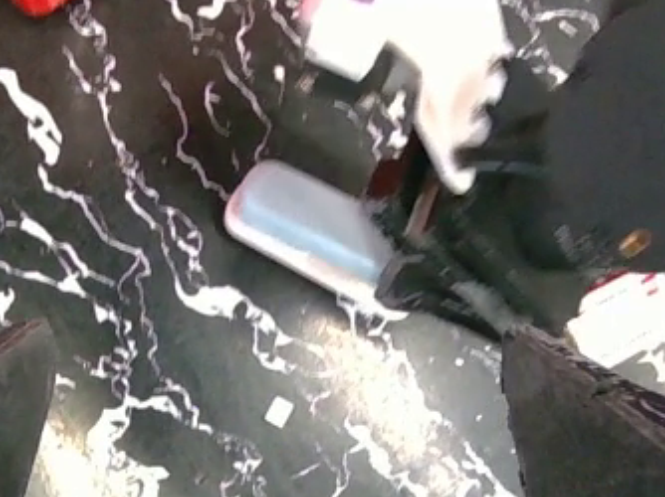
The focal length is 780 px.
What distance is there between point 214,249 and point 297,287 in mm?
46

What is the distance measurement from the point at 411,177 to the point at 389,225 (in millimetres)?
17

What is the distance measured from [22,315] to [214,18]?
17.7 cm

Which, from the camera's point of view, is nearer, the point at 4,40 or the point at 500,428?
the point at 4,40

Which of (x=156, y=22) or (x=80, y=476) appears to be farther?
(x=156, y=22)

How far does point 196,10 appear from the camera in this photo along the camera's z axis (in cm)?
39.5

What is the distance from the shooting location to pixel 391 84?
0.747ft

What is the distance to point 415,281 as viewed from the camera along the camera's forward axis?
0.323m

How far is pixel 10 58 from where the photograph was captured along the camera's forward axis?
0.371m

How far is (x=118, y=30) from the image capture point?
385mm

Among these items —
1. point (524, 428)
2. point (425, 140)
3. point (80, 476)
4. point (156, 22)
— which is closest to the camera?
point (524, 428)

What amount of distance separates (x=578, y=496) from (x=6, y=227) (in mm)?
317

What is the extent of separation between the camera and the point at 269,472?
379mm

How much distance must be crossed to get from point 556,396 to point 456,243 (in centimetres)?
13.1

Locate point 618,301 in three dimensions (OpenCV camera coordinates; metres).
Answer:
(0.150, 0.028, 0.420)

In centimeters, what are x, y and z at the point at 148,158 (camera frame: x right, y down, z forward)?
(-9.2, -4.5, 38.1)

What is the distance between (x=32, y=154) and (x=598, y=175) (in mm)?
289

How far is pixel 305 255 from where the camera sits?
1.140ft

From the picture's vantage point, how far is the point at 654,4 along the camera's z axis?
0.154 meters

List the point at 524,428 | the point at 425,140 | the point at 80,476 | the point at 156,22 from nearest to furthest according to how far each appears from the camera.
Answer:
the point at 524,428 < the point at 425,140 < the point at 80,476 < the point at 156,22

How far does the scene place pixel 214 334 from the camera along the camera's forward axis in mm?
379

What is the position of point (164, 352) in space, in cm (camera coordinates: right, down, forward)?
(-8.2, 5.1, 37.3)
